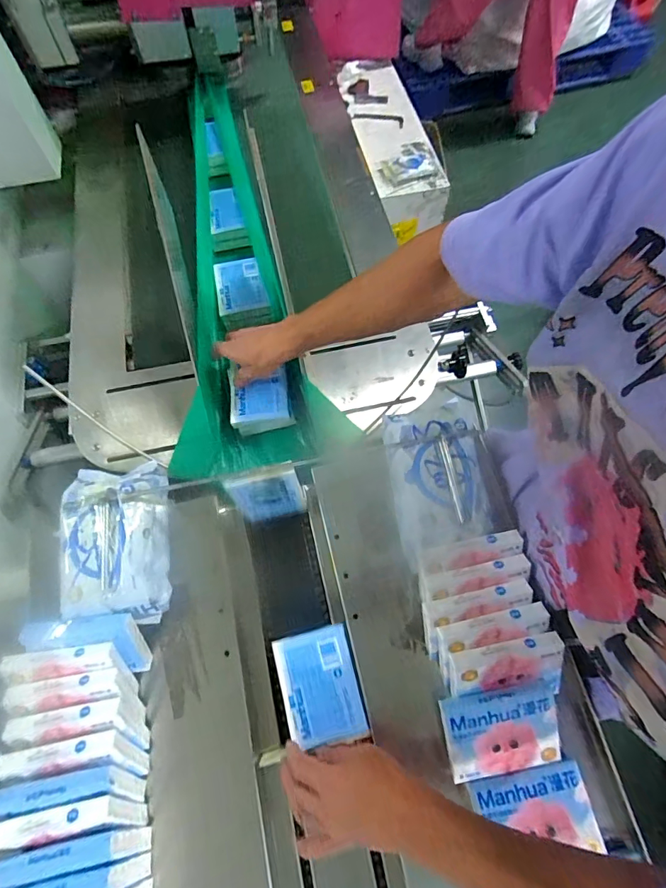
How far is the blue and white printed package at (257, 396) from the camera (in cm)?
69.1
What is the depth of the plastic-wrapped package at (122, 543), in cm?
54.4
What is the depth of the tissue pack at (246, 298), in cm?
80.4
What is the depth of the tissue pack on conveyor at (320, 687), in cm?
52.1
